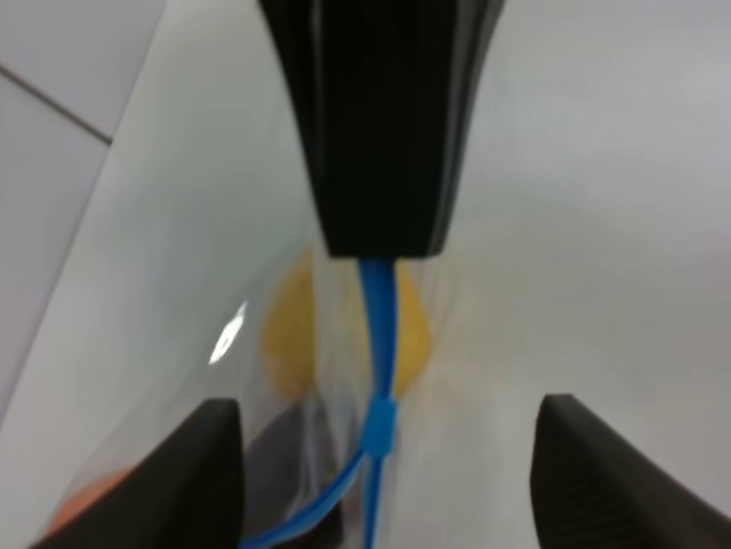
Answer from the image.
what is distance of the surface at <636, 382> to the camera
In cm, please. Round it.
27

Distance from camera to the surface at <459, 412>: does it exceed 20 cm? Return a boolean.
true

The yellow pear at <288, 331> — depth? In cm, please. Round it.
36

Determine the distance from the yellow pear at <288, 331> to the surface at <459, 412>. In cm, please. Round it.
10

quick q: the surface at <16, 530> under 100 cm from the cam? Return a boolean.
true

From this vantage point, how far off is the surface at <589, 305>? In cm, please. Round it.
29

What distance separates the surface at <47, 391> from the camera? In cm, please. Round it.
45

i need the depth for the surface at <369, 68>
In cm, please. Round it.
12

